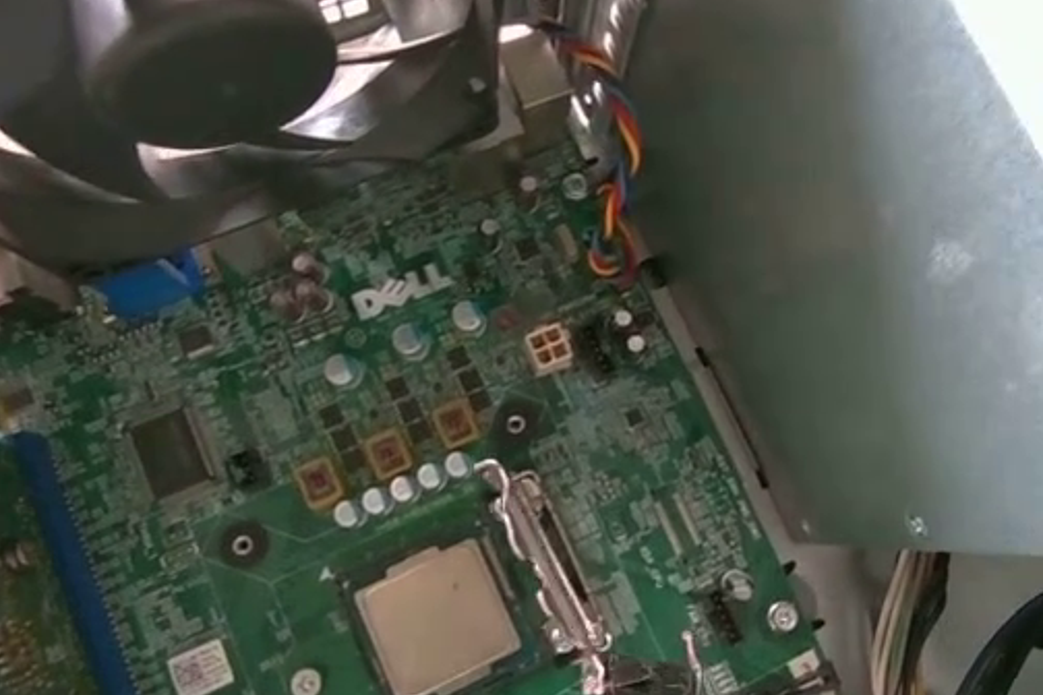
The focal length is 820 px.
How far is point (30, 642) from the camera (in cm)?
16.8
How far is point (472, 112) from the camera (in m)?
0.170
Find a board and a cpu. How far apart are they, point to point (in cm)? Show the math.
Board: pixel (255, 371), depth: about 21.5 cm
Cpu: pixel (435, 623), depth: about 20.1 cm
Offset in the image plane: about 8.0 cm
Depth offset = 21.5 - 20.1 = 1.4 cm
Total distance = sqrt(offset in the image plane^2 + depth offset^2) = sqrt(8.0^2 + 1.4^2) = 8.1 cm
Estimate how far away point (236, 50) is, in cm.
12.2
